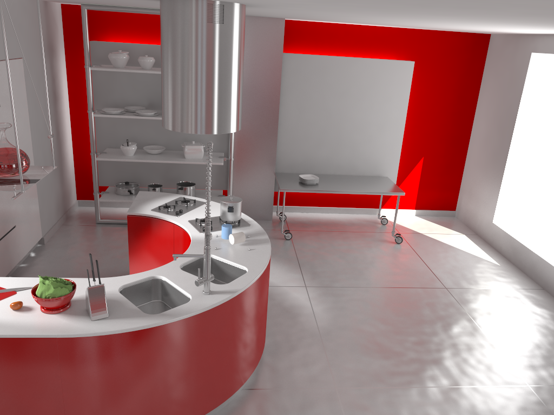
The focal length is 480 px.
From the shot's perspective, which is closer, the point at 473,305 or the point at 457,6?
the point at 457,6

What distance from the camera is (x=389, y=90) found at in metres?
6.21

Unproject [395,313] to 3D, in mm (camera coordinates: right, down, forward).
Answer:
(1118, 1000, 4536)

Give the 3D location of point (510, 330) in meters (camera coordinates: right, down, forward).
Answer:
(2.13, 1.13, 4.37)

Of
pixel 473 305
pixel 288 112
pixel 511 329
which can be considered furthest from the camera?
pixel 288 112

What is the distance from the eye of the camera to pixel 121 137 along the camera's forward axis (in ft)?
20.0

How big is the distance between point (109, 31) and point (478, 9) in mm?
4698

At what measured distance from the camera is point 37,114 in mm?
5183

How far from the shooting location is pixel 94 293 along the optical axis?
2595mm

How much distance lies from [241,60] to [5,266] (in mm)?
2958

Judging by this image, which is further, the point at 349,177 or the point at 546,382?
the point at 349,177

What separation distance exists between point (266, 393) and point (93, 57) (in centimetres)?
445

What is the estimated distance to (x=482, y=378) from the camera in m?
3.71

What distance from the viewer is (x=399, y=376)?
368cm

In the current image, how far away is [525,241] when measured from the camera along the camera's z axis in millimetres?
5662

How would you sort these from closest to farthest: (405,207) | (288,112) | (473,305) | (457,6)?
(457,6), (473,305), (288,112), (405,207)

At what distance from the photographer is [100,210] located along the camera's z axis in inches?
258

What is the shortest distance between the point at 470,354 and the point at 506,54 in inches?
155

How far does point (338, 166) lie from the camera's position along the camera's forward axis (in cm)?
650

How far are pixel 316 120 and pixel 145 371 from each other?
4.31 metres

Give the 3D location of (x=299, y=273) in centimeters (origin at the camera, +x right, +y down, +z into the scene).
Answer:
(25, 71, 517)

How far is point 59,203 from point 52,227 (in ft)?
1.25

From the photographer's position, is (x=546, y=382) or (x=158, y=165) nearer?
(x=546, y=382)
